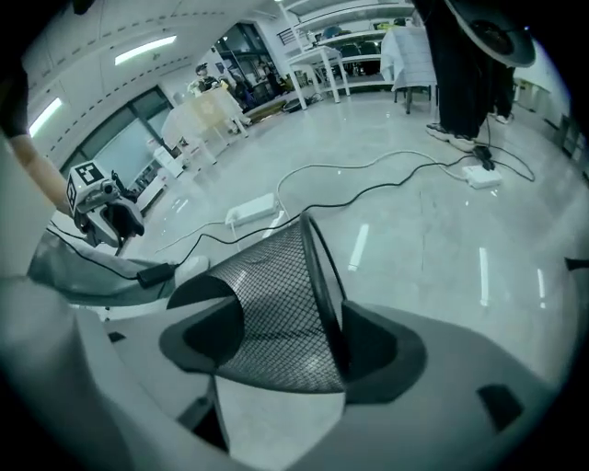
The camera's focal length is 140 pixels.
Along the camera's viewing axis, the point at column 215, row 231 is 60 cm out.
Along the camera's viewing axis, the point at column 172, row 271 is 41 cm out.
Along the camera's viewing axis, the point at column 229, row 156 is 141 cm out.
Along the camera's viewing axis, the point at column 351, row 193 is 42 cm out.
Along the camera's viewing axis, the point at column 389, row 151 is 47 cm out.
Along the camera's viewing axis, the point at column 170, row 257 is 67 cm out.
